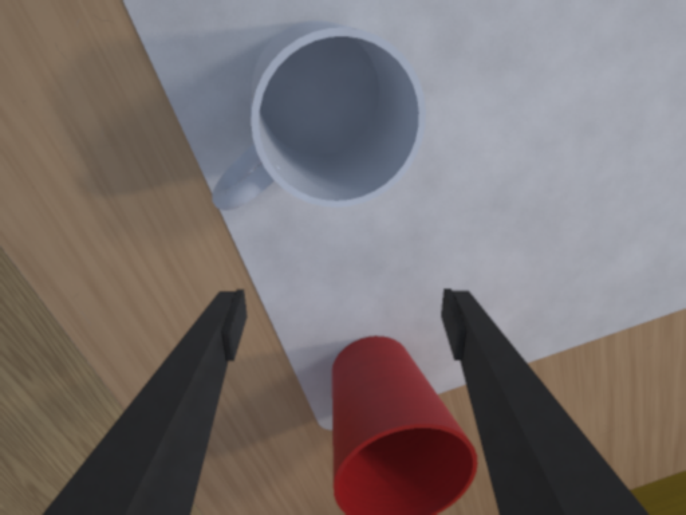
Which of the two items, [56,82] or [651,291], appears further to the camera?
[651,291]

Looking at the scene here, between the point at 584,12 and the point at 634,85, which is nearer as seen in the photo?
the point at 584,12

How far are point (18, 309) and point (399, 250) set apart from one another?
3.334 ft

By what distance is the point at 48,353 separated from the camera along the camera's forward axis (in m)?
1.095

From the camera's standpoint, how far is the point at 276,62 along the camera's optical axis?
19.0cm

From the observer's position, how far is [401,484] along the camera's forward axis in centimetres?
32.5

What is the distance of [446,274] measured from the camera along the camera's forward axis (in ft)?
1.131

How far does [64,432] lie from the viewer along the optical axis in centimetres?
120.2

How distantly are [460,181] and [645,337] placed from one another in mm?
230

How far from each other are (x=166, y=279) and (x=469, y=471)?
222 millimetres

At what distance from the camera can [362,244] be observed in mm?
323

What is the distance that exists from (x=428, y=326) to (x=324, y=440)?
0.132m

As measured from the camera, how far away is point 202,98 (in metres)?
0.266

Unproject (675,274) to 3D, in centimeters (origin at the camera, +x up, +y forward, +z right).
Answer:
(-1.3, 37.9, 25.7)

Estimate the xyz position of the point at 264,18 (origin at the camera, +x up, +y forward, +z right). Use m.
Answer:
(0.123, 0.253, -0.040)

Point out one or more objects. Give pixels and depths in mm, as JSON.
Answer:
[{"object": "cup", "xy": [399, 459], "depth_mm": 339}]

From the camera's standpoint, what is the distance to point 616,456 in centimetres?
47.6

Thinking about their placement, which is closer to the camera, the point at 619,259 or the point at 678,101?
the point at 678,101
